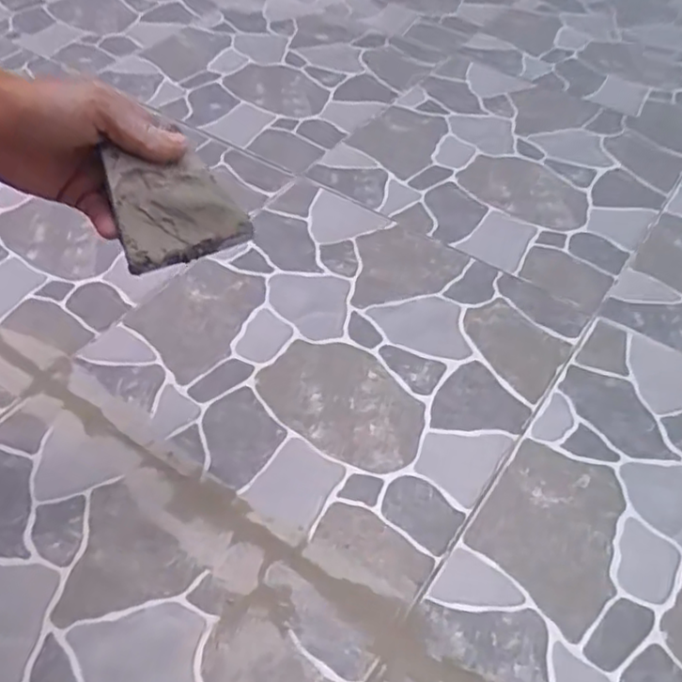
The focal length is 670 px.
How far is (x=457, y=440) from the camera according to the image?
0.621 metres

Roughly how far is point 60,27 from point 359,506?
1.006 m

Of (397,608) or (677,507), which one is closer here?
(397,608)

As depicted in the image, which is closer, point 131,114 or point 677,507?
point 131,114

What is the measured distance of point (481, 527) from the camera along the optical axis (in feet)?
1.855

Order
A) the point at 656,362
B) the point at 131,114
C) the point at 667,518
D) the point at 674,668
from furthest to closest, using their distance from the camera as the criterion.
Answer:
the point at 656,362 → the point at 667,518 → the point at 674,668 → the point at 131,114

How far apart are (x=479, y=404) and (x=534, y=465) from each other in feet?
0.248

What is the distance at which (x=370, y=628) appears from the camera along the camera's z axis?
1.673 feet

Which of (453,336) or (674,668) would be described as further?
(453,336)

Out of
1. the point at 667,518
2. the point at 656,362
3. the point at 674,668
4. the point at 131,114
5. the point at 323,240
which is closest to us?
the point at 131,114

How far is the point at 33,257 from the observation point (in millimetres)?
764

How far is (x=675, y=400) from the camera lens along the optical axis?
658mm

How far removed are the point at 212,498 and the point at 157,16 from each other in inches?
35.96

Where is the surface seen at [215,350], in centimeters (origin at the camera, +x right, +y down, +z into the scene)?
(-12.7, 1.0, 68.0)

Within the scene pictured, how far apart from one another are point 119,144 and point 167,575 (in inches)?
12.98

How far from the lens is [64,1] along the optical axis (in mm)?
1182

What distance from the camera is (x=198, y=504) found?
57.2cm

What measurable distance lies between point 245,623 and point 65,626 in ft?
0.442

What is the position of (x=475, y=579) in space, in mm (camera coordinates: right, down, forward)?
(108, 191, 536)

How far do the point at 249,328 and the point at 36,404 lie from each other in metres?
0.216

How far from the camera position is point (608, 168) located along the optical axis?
2.937 feet

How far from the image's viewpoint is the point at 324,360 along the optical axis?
0.681m

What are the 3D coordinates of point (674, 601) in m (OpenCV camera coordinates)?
(0.265, 0.207, 0.532)
